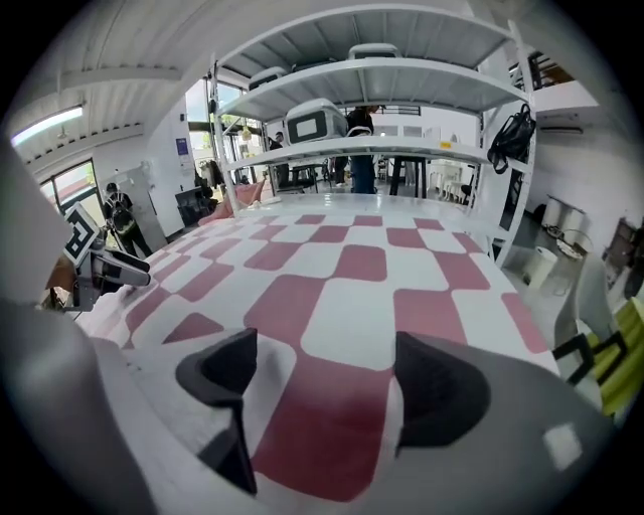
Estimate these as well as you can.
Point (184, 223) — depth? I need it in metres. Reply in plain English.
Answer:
The depth of point (184, 223) is 2.825 m.
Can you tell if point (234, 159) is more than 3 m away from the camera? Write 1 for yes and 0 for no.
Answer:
1
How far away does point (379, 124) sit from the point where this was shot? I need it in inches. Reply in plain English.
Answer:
The camera is separated from point (379, 124) by 182.5 in.
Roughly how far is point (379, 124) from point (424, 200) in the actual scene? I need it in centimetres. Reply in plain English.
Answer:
Point (424, 200) lies at a distance from point (379, 124) of about 611.6 cm.
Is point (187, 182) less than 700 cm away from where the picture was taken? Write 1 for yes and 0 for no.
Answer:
1
